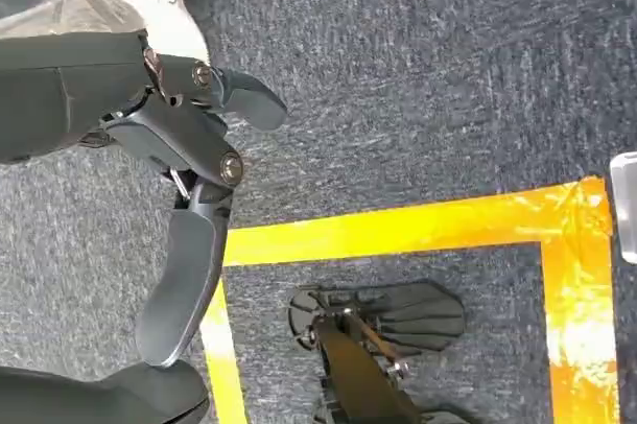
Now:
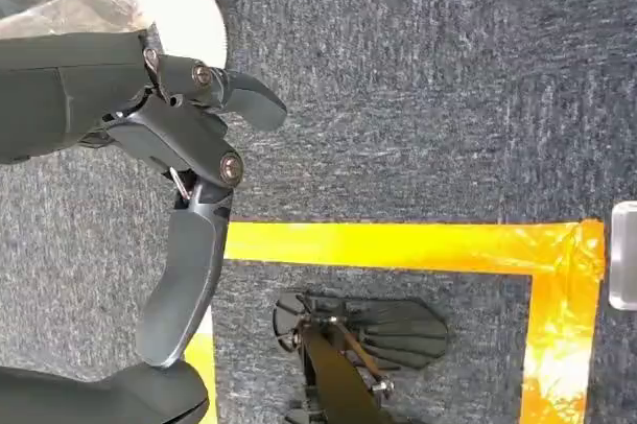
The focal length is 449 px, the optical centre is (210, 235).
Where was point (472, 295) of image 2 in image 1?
[483, 269]
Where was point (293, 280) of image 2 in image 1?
[304, 278]
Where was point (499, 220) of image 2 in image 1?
[498, 191]
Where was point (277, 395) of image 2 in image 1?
[304, 395]
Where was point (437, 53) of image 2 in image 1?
[411, 37]
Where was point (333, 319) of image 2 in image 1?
[347, 310]
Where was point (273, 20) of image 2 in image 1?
[249, 29]
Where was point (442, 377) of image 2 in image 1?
[465, 356]
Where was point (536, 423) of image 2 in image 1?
[569, 391]
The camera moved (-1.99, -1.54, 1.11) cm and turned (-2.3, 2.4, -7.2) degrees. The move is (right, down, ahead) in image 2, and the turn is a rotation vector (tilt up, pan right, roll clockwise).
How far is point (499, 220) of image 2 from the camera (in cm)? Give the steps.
Same point in image 1: (498, 191)
Lens distortion: small
Without the rotation = (498, 191) rotated by (2.3, -2.4, 7.2) degrees = (477, 209)
Shift in x = 477 - 499 = -22 px
Pixels from centre = 477 - 210 = 267 px
Depth = (focal length · move right - pixels from centre · move ahead) / shift = (449 · (-1.99) - 267 · 1.11) / (-22) = (-893.51 - 296.37) / (-22) = -1189.88 / (-22) = 54.1 cm
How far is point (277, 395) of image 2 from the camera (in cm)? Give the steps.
Same point in image 1: (304, 395)
Lens distortion: small
Without the rotation = (304, 395) rotated by (2.3, -2.4, 7.2) degrees = (264, 383)
Shift in x = 264 - 277 = -13 px
Pixels from centre = 264 - 210 = 54 px
Depth = (focal length · move right - pixels from centre · move ahead) / shift = (449 · (-1.99) - 54 · 1.11) / (-13) = (-893.51 - 59.94) / (-13) = -953.45 / (-13) = 73.3 cm
